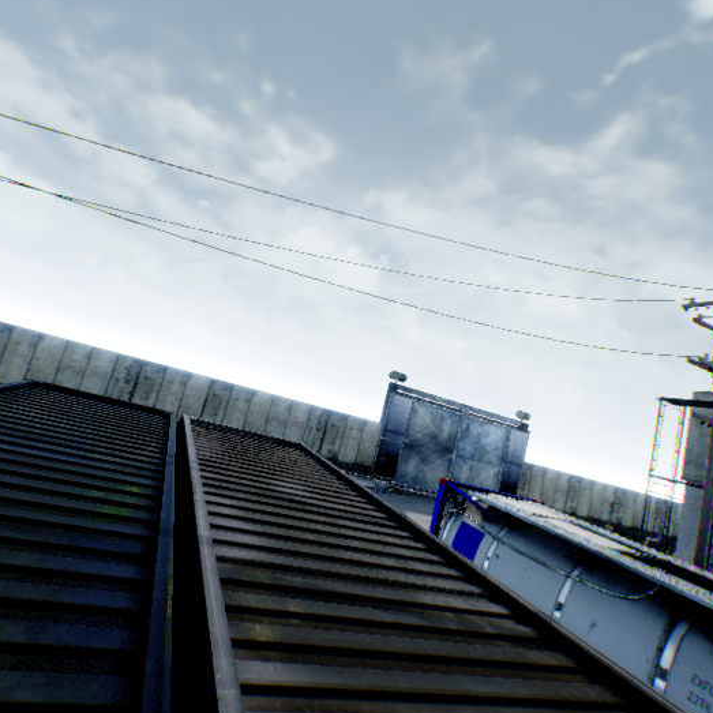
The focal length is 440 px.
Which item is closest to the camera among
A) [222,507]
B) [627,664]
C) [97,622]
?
[97,622]

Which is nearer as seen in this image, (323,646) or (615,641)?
(323,646)

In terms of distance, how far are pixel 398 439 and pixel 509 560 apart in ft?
67.1

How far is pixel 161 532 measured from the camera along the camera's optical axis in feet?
9.02

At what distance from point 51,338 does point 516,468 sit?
3016cm

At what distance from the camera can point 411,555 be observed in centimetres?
419

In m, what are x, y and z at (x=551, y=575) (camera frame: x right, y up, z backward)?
(3.14, -3.54, -7.49)

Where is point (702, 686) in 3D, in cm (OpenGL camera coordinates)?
(389, -371, -537)

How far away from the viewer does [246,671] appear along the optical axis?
1.90 m

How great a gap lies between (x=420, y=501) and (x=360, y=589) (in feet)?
79.7

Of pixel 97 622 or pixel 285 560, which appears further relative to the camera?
pixel 285 560

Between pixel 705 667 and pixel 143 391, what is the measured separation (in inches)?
917

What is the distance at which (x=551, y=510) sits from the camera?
1051 cm

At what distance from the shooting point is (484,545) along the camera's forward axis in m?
8.85

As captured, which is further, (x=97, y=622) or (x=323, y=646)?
(x=323, y=646)

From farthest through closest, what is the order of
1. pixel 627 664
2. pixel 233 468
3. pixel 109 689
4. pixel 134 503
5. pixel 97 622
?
pixel 627 664
pixel 233 468
pixel 134 503
pixel 97 622
pixel 109 689

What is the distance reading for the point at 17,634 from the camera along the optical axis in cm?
170

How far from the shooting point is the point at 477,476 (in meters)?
31.1

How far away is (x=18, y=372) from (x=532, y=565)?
23578 mm

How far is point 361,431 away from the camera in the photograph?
91.2 ft

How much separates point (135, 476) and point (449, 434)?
27648mm

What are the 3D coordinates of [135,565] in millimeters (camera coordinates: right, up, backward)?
(-1273, -1192, -2530)

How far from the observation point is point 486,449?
31334 millimetres
